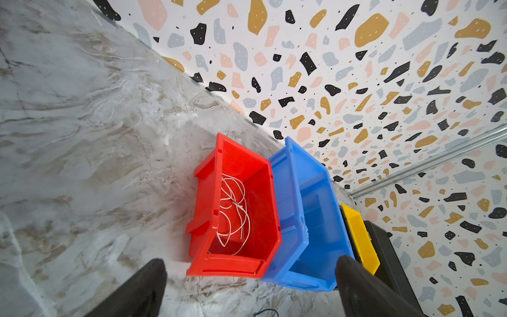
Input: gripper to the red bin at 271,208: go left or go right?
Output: right
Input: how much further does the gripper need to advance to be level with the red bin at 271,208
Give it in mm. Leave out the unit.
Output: 163
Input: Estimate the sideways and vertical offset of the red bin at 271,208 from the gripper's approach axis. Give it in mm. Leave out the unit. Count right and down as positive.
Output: [34, 101]
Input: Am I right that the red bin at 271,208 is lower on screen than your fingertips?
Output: no
